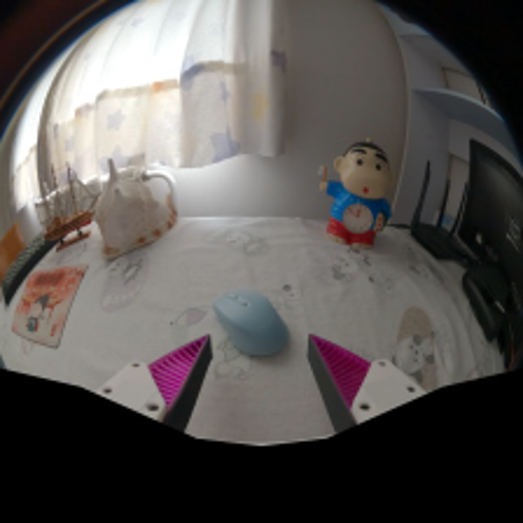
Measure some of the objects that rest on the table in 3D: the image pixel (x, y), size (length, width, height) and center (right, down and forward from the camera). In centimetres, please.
- blue computer mouse: [253, 325], [8.6, 5.5, 3.5], [-1.3, 7.1, 22.5] cm

